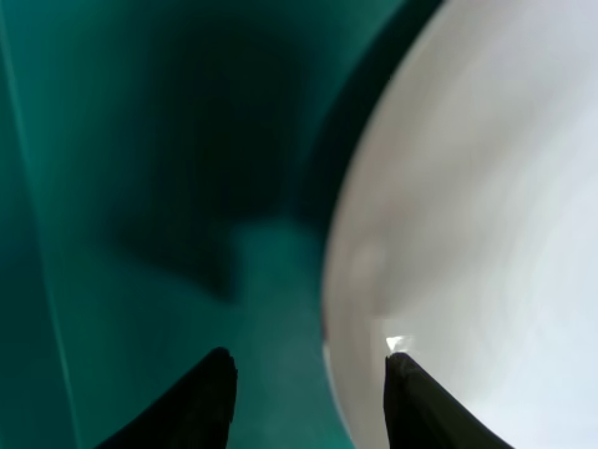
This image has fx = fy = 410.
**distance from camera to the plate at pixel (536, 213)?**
10.3cm

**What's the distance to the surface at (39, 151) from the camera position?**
9.6cm

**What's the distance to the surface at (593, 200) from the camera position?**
10.1cm

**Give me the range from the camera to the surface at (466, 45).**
8.9cm

